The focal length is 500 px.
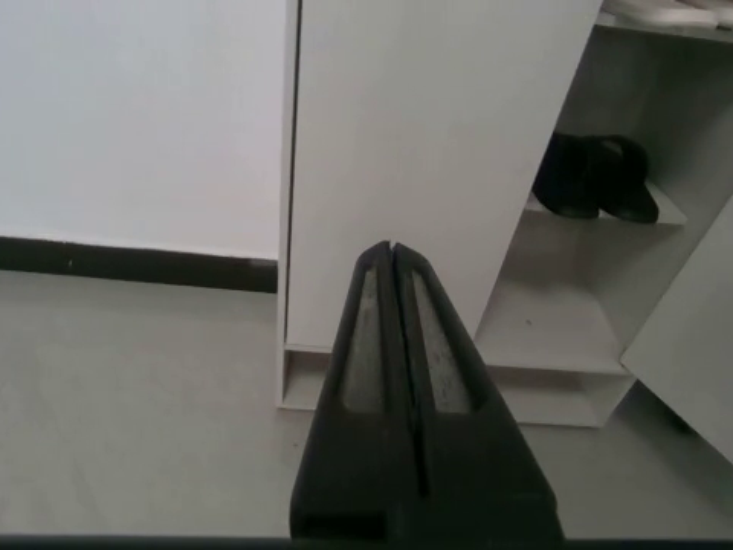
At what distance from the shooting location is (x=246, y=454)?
0.64m

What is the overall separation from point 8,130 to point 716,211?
895 mm

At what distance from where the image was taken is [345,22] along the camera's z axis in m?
0.37

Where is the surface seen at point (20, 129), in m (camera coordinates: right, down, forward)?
(-0.478, -0.201, 0.668)

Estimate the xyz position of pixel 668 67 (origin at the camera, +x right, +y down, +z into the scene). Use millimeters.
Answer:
(389, -268, 654)

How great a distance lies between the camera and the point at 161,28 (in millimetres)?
602

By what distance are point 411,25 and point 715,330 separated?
46.5 centimetres

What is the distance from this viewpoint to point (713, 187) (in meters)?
0.56

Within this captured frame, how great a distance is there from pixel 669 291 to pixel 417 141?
372 millimetres

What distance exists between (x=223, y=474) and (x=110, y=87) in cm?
52.2

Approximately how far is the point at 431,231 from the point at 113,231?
53.7 centimetres

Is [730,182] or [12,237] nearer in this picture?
[730,182]

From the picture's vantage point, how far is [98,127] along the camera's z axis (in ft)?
2.20

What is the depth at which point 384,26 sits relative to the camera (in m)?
0.38

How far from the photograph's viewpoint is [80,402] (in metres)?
0.66

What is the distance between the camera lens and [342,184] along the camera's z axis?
1.509ft

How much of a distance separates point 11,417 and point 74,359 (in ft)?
0.35

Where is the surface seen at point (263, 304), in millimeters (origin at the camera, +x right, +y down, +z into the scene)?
(-174, 50, 826)

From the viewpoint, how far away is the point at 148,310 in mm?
784
